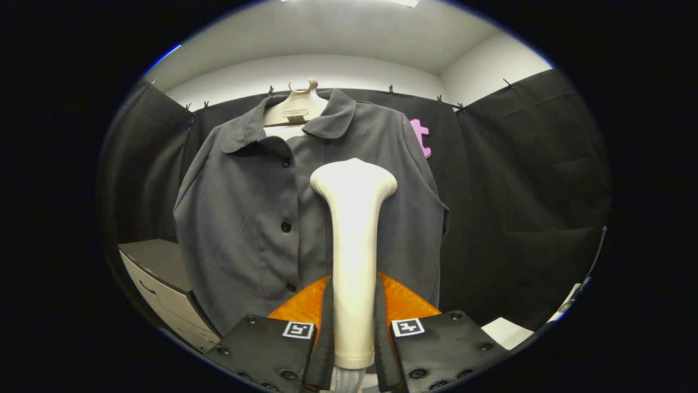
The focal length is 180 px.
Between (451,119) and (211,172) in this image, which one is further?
(451,119)

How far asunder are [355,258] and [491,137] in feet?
3.937

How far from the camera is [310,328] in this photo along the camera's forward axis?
61 millimetres

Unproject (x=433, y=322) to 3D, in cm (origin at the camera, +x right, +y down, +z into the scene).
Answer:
(3.9, 6.5, 6.0)

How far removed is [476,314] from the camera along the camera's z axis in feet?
2.402

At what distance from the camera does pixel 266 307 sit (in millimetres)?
200

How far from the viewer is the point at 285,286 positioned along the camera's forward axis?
208 mm

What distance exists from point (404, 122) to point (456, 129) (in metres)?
1.008

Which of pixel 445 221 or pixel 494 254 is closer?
pixel 445 221

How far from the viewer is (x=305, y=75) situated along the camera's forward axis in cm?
103.4

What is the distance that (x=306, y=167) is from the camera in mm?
234

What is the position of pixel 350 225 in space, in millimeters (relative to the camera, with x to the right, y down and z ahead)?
(-2, 20, 143)

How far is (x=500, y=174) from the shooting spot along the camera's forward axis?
0.760m

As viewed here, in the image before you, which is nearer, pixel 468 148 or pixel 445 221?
pixel 445 221

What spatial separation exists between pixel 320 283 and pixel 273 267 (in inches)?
4.92

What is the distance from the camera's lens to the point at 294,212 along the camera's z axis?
220 millimetres

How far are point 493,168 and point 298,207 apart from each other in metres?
1.102
